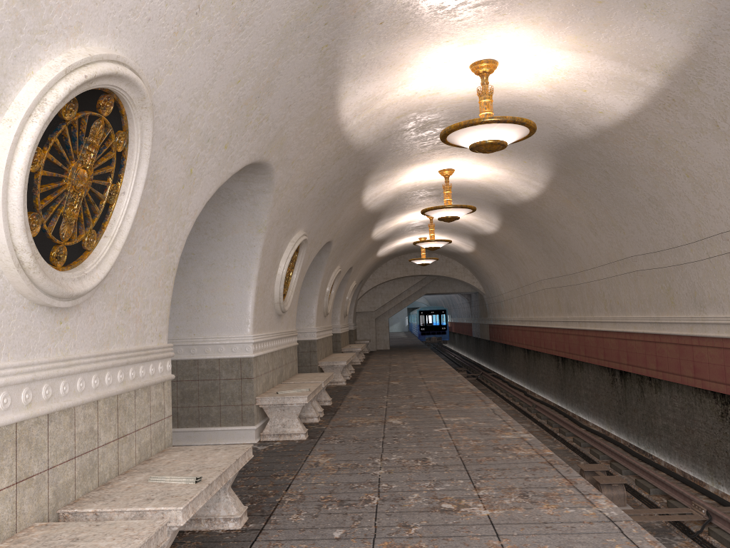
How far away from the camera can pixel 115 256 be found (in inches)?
134

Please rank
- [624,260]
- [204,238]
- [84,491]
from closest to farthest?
1. [84,491]
2. [204,238]
3. [624,260]

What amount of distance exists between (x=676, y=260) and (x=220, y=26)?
7.07 metres

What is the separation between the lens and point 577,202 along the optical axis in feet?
34.6

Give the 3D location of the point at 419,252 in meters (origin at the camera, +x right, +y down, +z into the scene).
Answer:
(2.23, -0.89, 25.84)

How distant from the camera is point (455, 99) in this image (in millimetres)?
7752

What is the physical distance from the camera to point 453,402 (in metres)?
10.00

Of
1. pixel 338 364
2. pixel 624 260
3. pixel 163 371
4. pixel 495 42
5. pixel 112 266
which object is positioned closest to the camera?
pixel 112 266

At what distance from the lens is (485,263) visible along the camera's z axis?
21560 millimetres

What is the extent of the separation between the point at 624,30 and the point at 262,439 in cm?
563

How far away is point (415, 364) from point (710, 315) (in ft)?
36.6

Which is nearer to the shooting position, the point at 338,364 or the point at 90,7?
the point at 90,7

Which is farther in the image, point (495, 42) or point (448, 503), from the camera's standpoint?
point (495, 42)

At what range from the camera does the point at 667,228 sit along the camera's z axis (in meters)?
8.38

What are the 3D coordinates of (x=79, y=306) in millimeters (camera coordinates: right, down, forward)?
(-1482, 168, 3282)

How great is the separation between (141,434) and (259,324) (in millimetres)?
3668

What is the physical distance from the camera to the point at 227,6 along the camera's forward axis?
3580 millimetres

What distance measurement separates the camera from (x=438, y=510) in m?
4.43

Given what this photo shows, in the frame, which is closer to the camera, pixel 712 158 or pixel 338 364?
pixel 712 158

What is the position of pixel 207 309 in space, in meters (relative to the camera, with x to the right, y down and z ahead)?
(-1.84, 0.41, 7.35)

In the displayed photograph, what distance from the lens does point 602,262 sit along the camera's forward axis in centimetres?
1128

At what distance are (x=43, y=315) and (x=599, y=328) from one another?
1096 centimetres

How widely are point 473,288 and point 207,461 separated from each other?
979 inches
